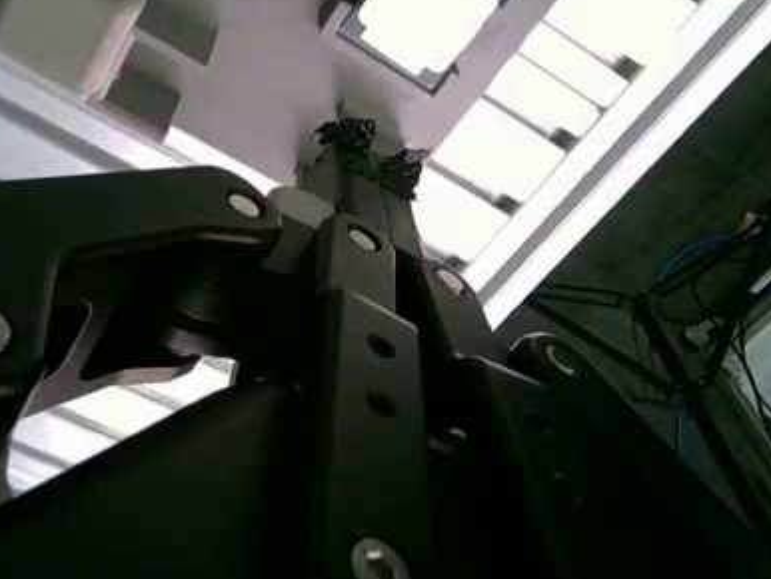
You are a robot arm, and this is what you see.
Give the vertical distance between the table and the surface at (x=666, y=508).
Approx. 10.2 inches.
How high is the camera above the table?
Approx. 12.6 inches.
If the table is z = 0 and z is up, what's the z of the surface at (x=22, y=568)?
Approx. 11.2 inches.
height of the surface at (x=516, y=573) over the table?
Approx. 10.8 inches.
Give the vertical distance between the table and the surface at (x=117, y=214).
Approx. 9.3 inches.
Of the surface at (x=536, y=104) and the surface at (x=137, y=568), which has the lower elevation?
The surface at (x=536, y=104).
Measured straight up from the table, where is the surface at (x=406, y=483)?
Approx. 10.7 inches.
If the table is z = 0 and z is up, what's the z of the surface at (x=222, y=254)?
Approx. 9.1 inches.
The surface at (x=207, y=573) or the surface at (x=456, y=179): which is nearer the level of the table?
The surface at (x=456, y=179).
